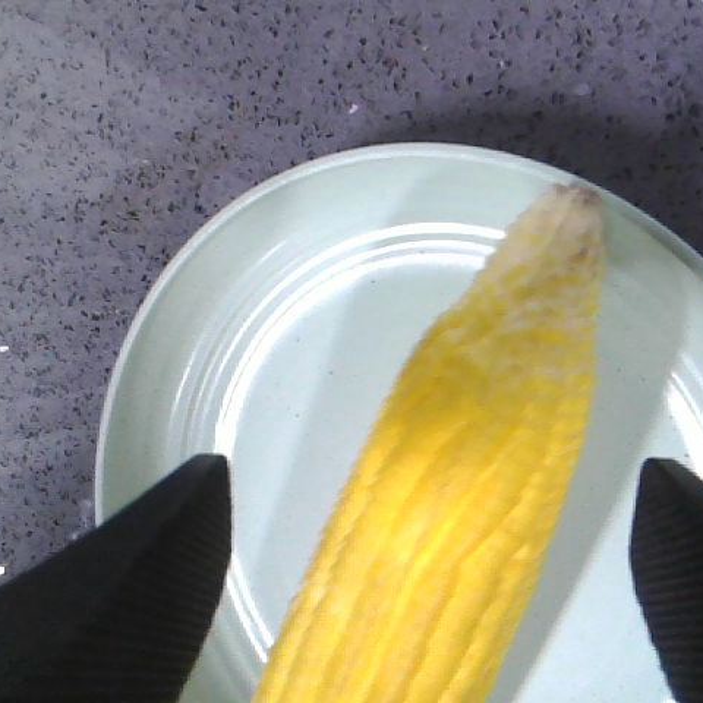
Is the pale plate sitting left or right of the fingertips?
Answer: Confirmed: left.
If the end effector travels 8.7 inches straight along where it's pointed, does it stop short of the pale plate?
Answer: nope
